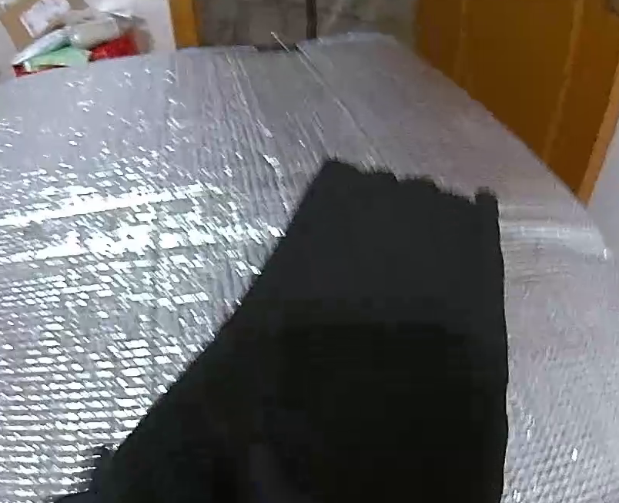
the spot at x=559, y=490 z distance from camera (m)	0.16
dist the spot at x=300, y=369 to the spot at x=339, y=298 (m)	0.04
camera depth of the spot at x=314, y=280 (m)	0.22
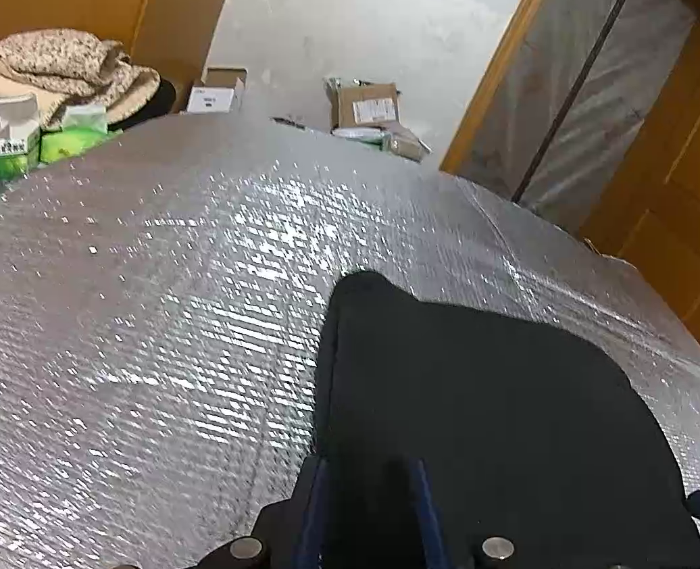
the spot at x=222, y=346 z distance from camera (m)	0.20
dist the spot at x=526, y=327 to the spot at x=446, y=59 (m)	1.33
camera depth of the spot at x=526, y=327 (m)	0.28
